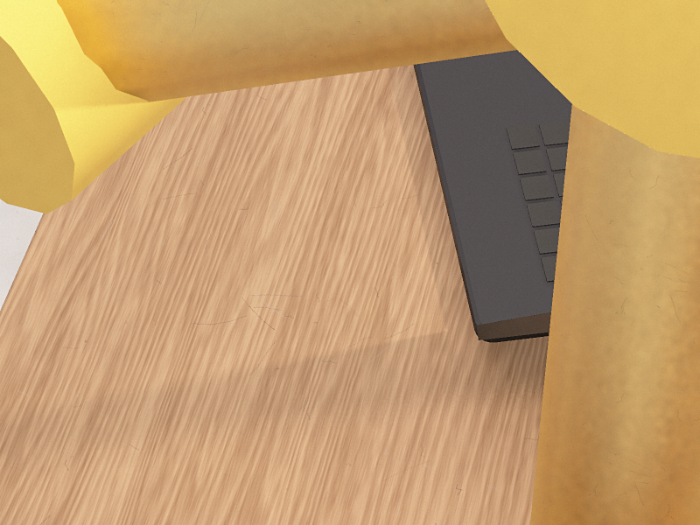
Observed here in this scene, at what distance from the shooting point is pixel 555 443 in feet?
1.921

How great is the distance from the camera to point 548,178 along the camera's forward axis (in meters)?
1.012

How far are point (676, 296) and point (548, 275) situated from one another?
48.3cm

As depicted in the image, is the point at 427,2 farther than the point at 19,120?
No

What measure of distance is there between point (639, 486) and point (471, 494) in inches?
13.50

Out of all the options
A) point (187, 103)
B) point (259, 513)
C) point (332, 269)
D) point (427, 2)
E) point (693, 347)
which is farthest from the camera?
point (187, 103)

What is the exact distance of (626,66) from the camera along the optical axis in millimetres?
410

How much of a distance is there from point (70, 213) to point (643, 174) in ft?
1.975

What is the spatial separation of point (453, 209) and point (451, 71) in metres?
0.105

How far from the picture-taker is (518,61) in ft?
3.504

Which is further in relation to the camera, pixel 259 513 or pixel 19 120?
pixel 259 513

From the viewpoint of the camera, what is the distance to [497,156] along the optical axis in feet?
3.356

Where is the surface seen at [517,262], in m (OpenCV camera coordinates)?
(0.090, 0.000, 0.976)

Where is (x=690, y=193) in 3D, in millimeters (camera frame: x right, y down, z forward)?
(86, -17, 455)

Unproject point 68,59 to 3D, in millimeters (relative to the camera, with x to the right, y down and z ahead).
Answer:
(-88, -63, 565)

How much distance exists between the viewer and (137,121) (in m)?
0.600

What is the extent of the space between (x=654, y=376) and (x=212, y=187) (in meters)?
0.538

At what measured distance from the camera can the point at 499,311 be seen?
3.139 feet

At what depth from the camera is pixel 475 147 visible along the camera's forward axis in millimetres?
1027

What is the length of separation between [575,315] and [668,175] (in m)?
0.083

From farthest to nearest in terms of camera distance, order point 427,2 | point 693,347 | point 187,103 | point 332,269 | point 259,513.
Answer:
point 187,103, point 332,269, point 259,513, point 693,347, point 427,2

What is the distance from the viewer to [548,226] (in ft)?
3.254

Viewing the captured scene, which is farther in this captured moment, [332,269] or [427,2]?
[332,269]
